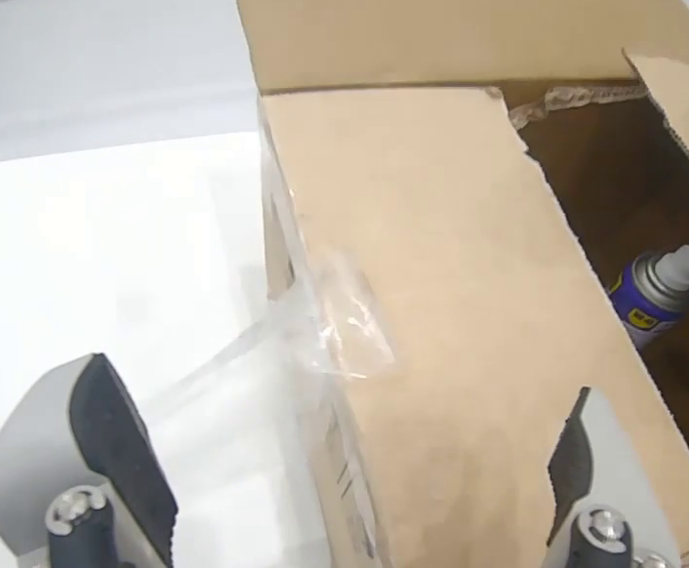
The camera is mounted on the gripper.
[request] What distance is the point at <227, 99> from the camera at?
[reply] about 149.8 cm
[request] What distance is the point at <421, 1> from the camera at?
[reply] about 27.2 cm
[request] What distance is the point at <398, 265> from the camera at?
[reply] about 18.0 cm
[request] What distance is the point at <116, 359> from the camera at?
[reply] about 31.3 cm
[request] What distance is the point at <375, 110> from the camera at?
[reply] about 22.4 cm
